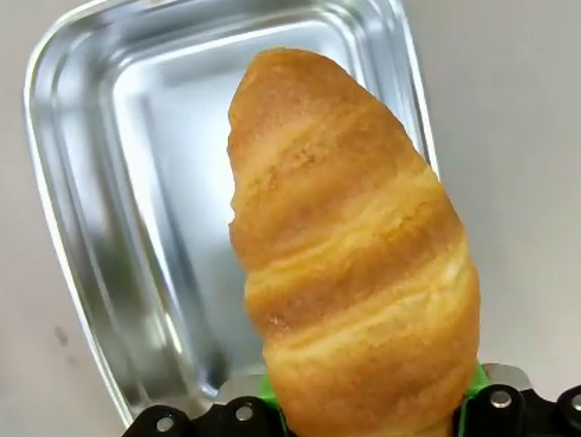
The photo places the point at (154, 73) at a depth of 0.191m.
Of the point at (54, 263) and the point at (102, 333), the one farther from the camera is the point at (54, 263).
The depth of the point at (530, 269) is 0.211m.
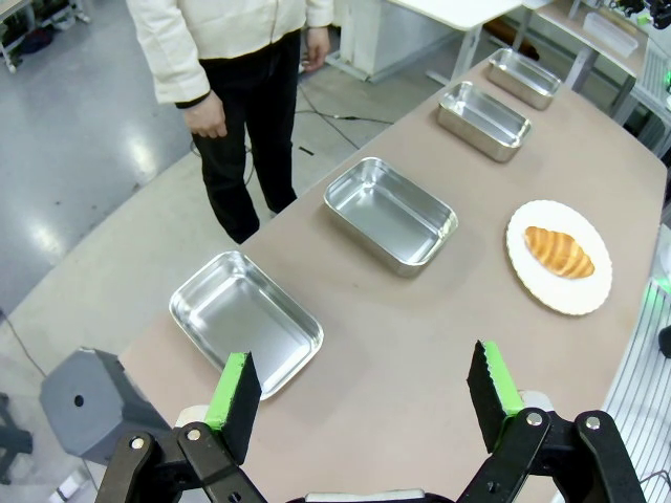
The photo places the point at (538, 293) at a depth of 0.537m.
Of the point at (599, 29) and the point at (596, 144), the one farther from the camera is the point at (599, 29).
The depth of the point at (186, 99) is 0.689m.
